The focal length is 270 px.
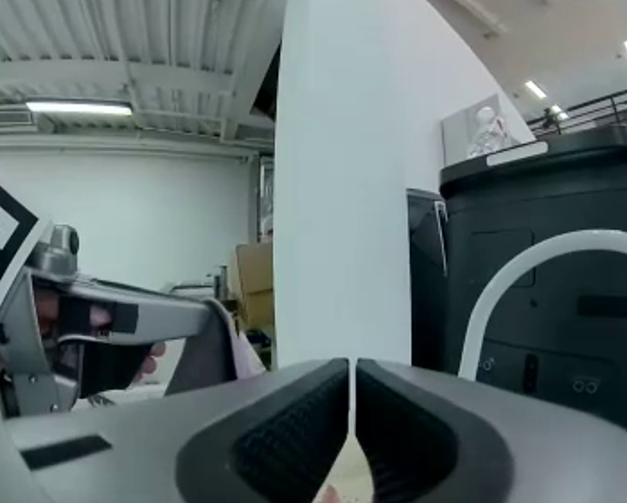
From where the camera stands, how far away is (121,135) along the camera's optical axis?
3.286 metres

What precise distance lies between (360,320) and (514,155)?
0.443 meters

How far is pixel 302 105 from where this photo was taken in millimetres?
483

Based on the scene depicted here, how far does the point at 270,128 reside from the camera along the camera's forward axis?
10.680 ft

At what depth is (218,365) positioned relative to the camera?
19.9cm

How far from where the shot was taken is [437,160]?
6.112 ft

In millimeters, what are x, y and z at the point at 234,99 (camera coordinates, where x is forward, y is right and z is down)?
(2588, -866, -1561)

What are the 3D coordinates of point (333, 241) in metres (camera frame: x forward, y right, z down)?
(0.490, 0.035, -0.018)

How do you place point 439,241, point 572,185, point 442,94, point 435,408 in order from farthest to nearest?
point 442,94
point 439,241
point 572,185
point 435,408

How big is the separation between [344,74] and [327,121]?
122mm

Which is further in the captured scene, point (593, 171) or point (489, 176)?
point (489, 176)

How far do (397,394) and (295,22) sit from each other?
2.548 feet

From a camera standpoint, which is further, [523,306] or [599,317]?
[523,306]

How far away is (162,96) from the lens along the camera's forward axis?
272.3 centimetres

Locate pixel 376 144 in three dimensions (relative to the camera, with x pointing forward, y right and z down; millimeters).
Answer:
(519, 125, -220)

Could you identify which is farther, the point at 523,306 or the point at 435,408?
the point at 523,306

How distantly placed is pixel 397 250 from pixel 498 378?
380 mm

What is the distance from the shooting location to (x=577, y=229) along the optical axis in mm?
360

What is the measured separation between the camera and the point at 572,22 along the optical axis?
2.484 m

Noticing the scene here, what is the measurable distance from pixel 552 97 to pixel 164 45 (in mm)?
6202

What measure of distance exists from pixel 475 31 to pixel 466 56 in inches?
146.43

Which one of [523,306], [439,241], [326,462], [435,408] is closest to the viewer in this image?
[435,408]

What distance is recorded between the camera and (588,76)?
2742 millimetres
